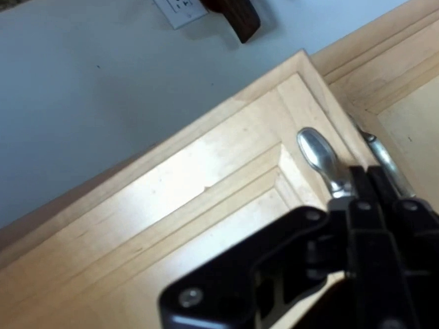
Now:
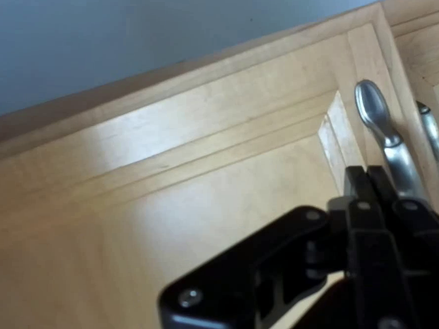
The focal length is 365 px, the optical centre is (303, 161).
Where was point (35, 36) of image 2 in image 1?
[13, 145]
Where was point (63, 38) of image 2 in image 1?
[40, 141]
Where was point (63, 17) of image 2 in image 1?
[37, 122]
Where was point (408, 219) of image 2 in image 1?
on the gripper
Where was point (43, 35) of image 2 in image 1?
[22, 143]
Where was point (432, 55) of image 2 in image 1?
[368, 90]
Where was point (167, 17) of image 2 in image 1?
[134, 100]
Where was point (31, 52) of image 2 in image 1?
[12, 161]
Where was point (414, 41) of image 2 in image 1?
[350, 82]
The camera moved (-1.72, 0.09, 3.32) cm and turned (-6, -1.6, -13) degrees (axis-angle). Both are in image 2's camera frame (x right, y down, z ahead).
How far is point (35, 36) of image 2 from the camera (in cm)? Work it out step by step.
Same point in image 1: (13, 145)
Lens distortion: small
Corrected for the turn = (13, 145) rotated by (6, 1.6, 13) degrees = (39, 44)
Parallax in y = 44 - 36 = 8 px, too small to triangulate
Depth ~ 54.1 cm
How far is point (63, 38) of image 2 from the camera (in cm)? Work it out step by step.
Same point in image 1: (40, 141)
Lens distortion: small
Corrected for the turn = (40, 141) rotated by (6, 1.6, 13) degrees = (66, 45)
Parallax in y = 45 - 38 = 7 px, too small to triangulate
Depth ~ 55.0 cm
